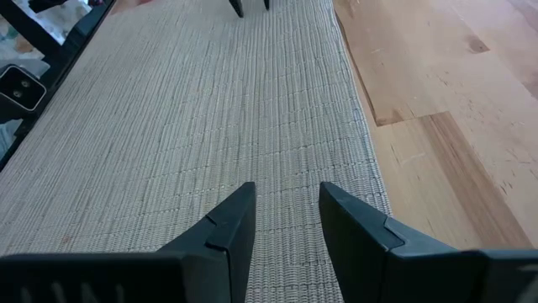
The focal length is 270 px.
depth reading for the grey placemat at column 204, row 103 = 249mm
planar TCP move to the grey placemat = 68mm to the left, 9mm up
